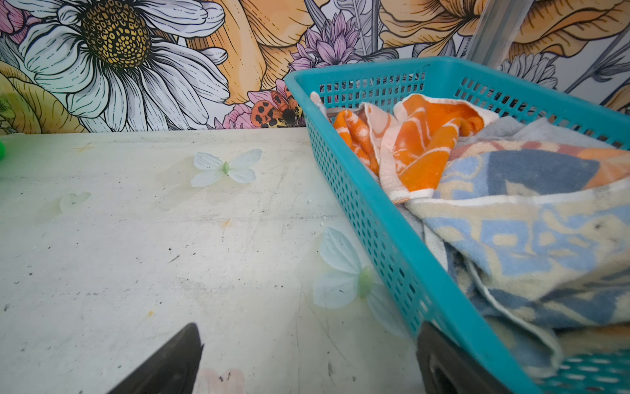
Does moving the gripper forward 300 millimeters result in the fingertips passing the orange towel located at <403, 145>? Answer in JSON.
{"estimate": true}
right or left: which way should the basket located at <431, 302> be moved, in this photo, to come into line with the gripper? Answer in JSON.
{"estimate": "left"}
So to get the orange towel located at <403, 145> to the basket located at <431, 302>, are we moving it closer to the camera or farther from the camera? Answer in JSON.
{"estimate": "closer"}
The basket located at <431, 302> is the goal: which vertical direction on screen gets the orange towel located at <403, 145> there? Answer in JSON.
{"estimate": "down"}
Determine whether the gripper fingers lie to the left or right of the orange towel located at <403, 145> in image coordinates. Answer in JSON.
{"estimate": "left"}
